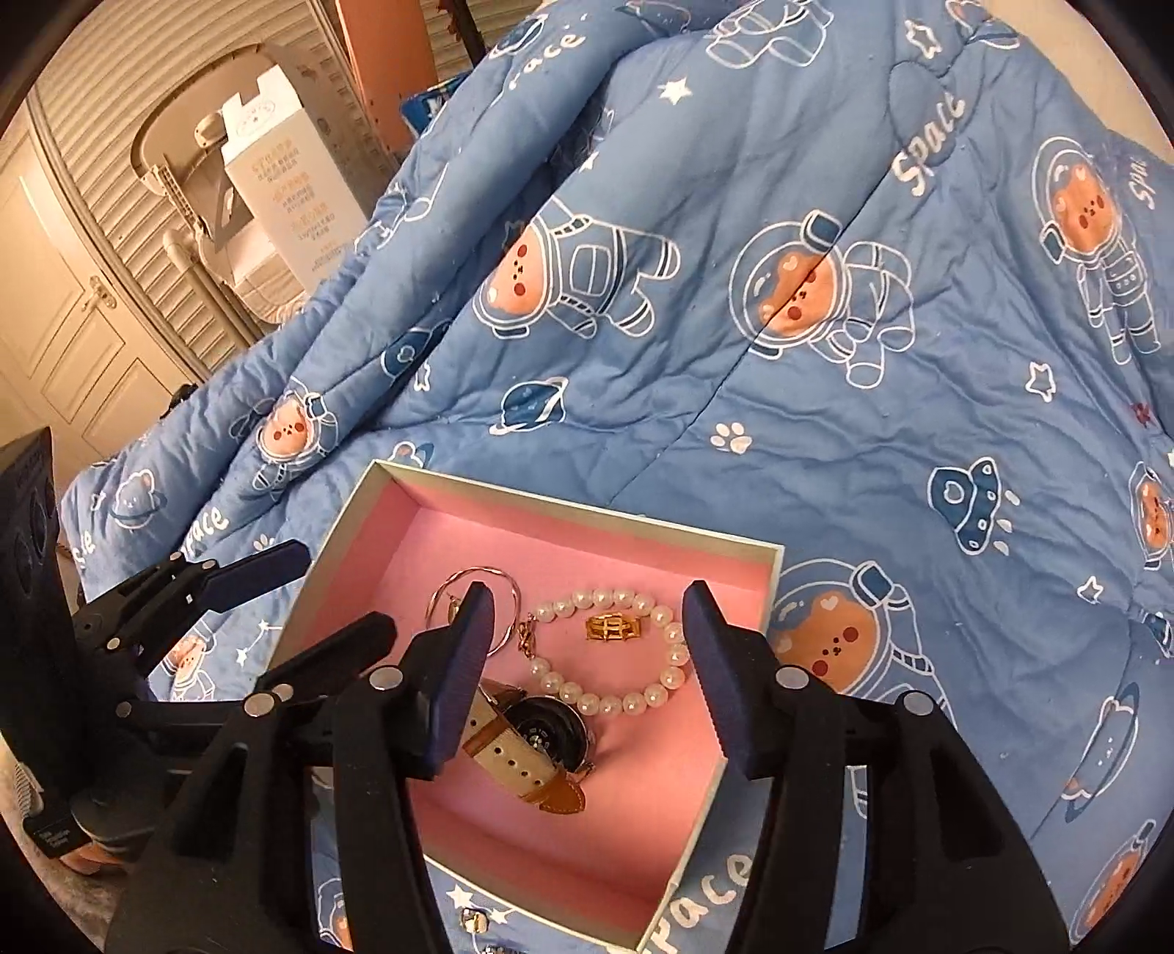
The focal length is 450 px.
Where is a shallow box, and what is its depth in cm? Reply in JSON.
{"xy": [442, 518], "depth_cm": 24.7}
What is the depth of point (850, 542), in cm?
17.9
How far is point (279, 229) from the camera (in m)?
0.371
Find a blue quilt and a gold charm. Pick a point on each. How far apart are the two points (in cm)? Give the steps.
Blue quilt: pixel (825, 279), depth ≈ 18.6 cm
Gold charm: pixel (609, 627), depth ≈ 18.6 cm
Gap across the image ≈ 19.5 cm
Depth gap = 18.6 - 18.6 = 0.0 cm
Total distance = √(gap across the image² + depth gap²) = √(19.5² + 0.0²) = 19.5 cm
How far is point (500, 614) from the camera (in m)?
0.206
